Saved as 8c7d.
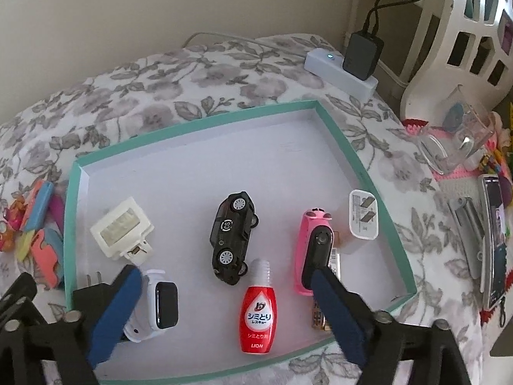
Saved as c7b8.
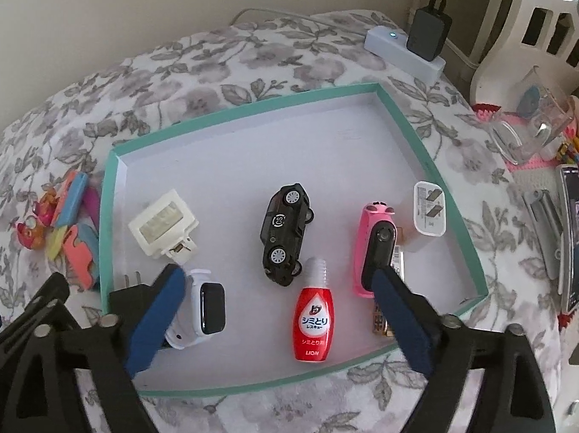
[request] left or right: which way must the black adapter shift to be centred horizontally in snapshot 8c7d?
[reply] Right.
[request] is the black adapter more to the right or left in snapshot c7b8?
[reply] Left.
